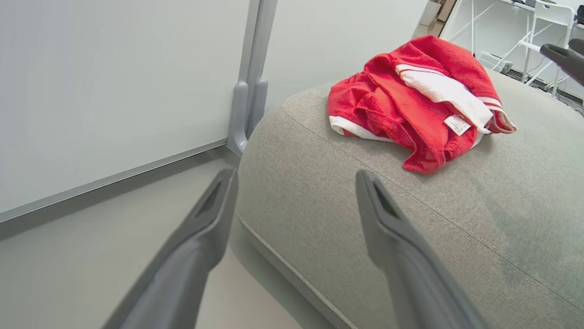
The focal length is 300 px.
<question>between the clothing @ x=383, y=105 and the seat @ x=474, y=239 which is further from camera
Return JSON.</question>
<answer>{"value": "clothing"}</answer>
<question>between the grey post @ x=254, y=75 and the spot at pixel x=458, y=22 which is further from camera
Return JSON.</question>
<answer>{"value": "spot at pixel x=458, y=22"}</answer>
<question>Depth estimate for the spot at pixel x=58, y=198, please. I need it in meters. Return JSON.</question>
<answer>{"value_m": 0.518}</answer>
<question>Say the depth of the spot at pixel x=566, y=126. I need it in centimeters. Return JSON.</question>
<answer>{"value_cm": 66.8}</answer>
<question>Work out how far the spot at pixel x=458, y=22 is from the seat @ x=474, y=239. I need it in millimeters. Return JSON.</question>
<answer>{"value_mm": 4061}</answer>
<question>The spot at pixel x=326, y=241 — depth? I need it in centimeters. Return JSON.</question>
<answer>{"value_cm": 40.7}</answer>
